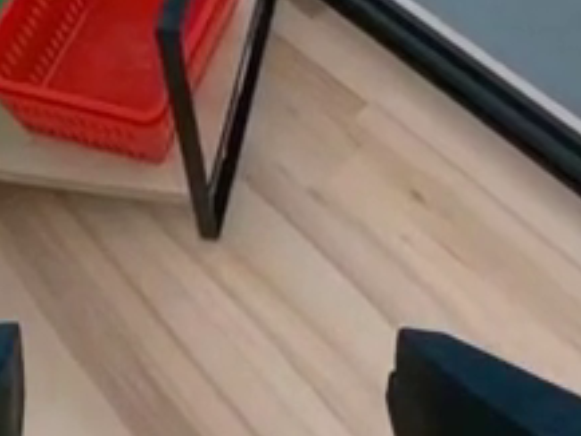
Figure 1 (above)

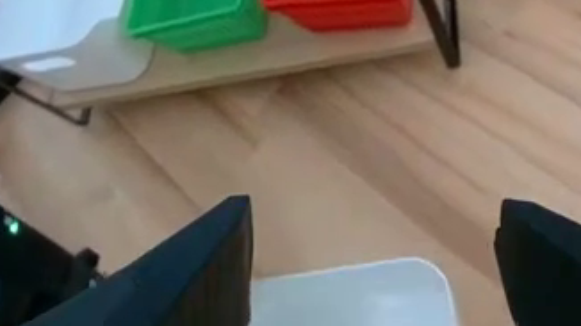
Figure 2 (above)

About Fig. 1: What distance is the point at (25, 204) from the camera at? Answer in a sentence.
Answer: Measured from the camera, the point at (25, 204) is 52.0 centimeters away.
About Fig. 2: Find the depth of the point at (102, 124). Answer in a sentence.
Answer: The estimated depth of the point at (102, 124) from the camera is 62.4 centimeters.
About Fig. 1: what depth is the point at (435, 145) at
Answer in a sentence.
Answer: The point at (435, 145) appears at a camera distance of 53.6 centimeters.
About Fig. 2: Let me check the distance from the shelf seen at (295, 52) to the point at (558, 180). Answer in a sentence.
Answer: The point at (558, 180) lies at a distance from the shelf seen at (295, 52) of about 23.6 centimeters.
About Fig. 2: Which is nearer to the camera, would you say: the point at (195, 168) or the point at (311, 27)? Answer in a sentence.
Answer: In the comparison between the point at (195, 168) and the point at (311, 27), the closer to the camera is the point at (311, 27).
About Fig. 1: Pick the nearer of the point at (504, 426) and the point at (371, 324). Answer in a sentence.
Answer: Of the point at (504, 426) and the point at (371, 324), the one in front from the camera's view is the point at (504, 426).
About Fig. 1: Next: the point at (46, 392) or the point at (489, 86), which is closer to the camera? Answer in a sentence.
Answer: Of the point at (46, 392) and the point at (489, 86), the shallower in depth is the point at (46, 392).
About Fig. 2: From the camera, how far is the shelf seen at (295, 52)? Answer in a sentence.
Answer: In camera coordinates, the shelf seen at (295, 52) has a depth of 49.4 centimeters.
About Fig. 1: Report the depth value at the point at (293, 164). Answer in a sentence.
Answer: The point at (293, 164) has a depth from the camera of 53.2 centimeters.
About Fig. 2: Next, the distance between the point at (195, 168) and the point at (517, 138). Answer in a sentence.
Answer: The distance from the point at (195, 168) to the point at (517, 138) is 28.9 centimeters.
